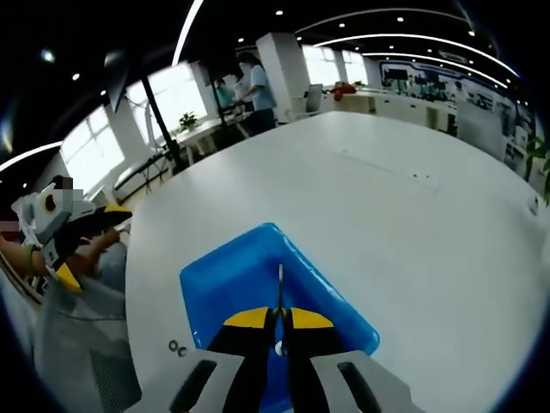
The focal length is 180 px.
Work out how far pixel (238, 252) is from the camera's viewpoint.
0.198m

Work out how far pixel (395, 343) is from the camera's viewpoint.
0.114m

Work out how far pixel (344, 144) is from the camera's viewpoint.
0.473m

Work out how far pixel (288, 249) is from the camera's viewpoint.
0.172m

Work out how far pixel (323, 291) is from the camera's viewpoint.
0.134m

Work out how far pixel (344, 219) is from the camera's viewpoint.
0.254m

